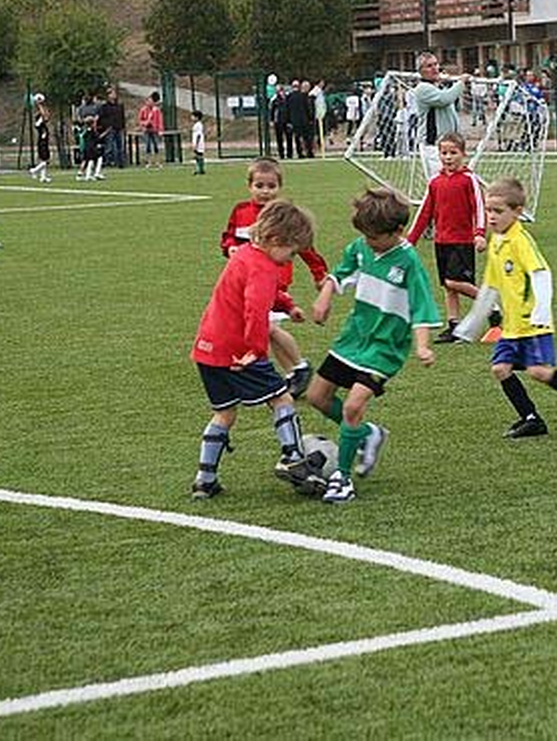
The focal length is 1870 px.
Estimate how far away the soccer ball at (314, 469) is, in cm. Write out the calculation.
Opposite edges: (324, 435), (305, 495)
True span ~ 28.1 cm
Span in the image = sqrt((324 - 305)**2 + (495 - 435)**2) = 63 px
Depth = focal length * true span / span in the image = 1870 * 28.1 / 63 = 834.1 cm
